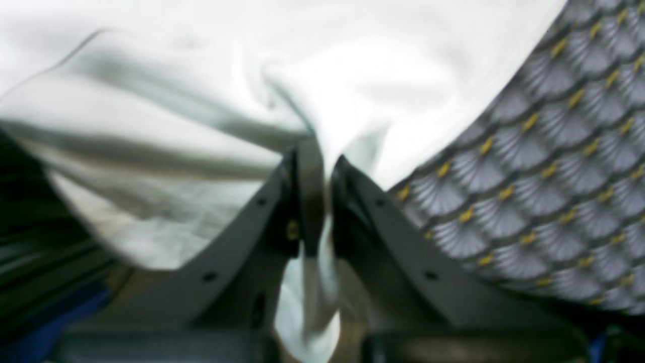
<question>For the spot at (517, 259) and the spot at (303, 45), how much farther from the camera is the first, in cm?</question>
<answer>Approx. 2.7 cm</answer>
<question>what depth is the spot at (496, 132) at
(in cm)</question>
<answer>Approx. 15.3 cm</answer>
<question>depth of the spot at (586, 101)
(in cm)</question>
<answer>Approx. 15.2 cm</answer>
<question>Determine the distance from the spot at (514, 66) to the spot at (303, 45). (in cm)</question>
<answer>Approx. 11.4 cm</answer>
